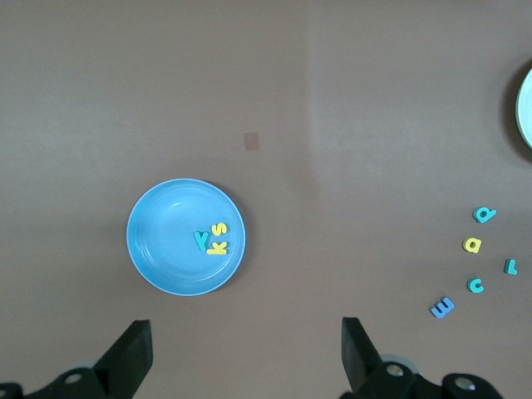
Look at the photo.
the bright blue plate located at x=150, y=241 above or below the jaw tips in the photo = above
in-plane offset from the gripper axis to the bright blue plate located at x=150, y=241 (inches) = left by 7.7 / down by 1.5
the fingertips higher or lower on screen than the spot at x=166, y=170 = lower
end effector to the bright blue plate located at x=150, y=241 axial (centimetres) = 38.7
